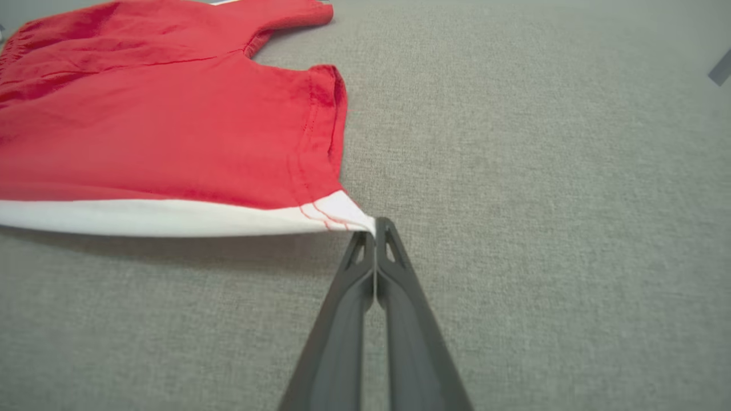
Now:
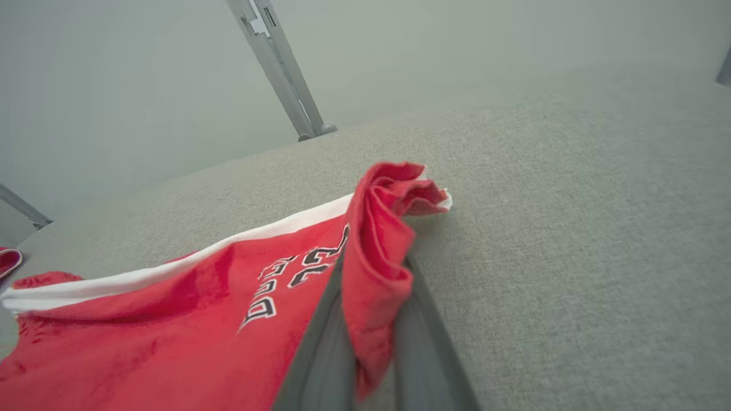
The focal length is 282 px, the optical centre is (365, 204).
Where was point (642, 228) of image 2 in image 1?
[563, 94]
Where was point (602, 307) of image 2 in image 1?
[513, 123]
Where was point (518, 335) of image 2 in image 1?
[450, 126]
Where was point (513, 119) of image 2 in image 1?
[504, 18]
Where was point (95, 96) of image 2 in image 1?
out of view
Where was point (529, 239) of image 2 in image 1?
[481, 83]
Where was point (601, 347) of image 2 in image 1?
[503, 140]
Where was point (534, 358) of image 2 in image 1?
[456, 138]
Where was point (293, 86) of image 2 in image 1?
out of view
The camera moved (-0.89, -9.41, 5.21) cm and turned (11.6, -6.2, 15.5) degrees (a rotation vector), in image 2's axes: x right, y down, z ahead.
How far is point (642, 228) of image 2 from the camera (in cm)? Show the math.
In image 1: (563, 94)
Lens distortion: too large to triangulate
Depth by eye ≈ 15.4 cm
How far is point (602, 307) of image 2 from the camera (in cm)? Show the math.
In image 1: (513, 123)
Lens distortion: small
With the camera's turn undone = (513, 123) rotated by (-11.6, 6.2, -15.5) degrees = (525, 138)
Disparity in y = 138 − 307 = -169 px
Pixels from centre = 138 − 204 = -66 px
Depth = (focal length × move down − pixels from centre × move ahead) / disparity = (282 × (-9.41) − (-66) × 5.21) / (-169) = (-2653.62 − (-343.86)) / (-169) = -2309.76 / (-169) = 13.7 cm
